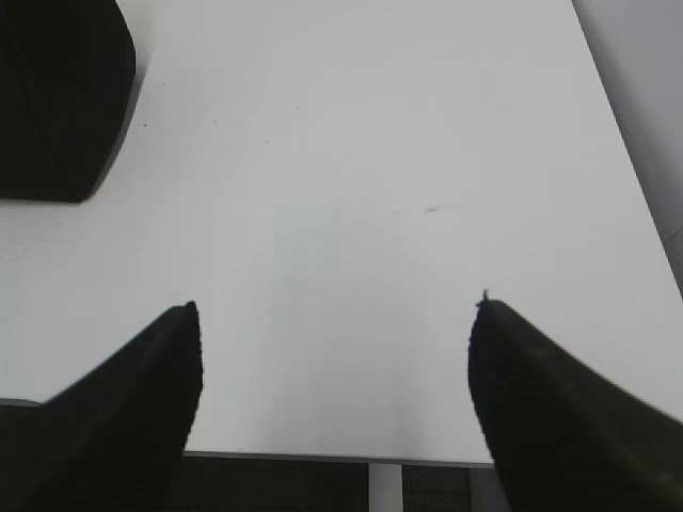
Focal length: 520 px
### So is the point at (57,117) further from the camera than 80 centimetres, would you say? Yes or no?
no

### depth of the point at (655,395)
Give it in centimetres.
34.1 centimetres

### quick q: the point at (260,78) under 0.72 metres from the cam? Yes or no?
yes

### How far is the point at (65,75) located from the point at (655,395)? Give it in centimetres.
42.7 centimetres

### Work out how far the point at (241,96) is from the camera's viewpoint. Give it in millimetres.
438 millimetres

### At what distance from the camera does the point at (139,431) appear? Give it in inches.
3.4 inches

